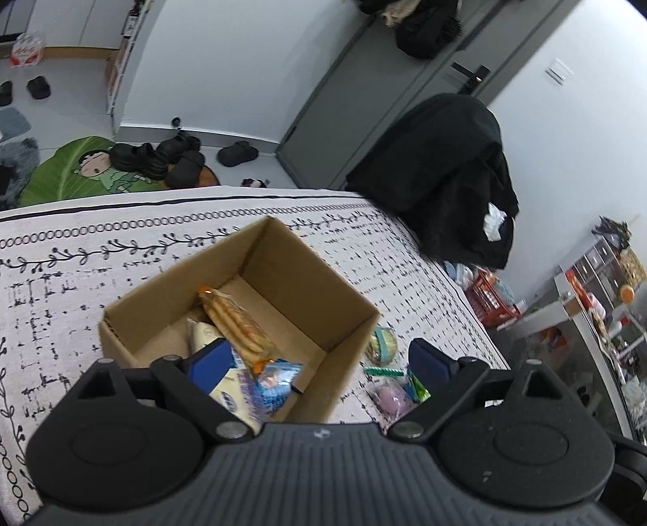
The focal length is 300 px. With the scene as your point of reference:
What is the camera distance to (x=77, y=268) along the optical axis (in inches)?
8.80

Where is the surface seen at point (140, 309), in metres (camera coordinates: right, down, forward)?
(-0.124, 0.027, 0.179)

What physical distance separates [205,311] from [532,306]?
3.271ft

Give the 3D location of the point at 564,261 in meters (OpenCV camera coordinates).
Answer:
(0.801, -0.026, 0.744)

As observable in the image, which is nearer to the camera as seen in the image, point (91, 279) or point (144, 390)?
point (144, 390)

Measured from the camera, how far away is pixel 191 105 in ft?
3.456

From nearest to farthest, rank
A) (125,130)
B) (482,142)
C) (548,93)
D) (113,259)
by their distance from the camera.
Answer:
1. (113,259)
2. (482,142)
3. (548,93)
4. (125,130)

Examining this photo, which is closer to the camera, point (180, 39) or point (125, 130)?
point (180, 39)

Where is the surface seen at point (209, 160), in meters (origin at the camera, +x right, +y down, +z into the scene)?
(-0.499, -0.490, 1.224)

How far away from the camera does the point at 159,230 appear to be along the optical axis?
1.020ft

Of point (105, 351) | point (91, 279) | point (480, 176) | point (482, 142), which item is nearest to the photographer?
point (105, 351)

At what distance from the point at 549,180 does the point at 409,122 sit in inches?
21.95

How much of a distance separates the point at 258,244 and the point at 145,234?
0.441ft

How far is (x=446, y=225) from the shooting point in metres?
0.600

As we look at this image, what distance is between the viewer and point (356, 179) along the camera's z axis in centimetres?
69.2

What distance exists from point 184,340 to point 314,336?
0.141 metres

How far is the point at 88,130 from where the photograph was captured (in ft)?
2.859

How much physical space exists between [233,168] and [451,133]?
1.027 m

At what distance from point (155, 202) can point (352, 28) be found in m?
1.355

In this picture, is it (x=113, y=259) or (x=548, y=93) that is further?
(x=548, y=93)

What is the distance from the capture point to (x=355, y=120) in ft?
4.037

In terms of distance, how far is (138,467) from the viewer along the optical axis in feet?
0.135

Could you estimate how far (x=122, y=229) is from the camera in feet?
0.912
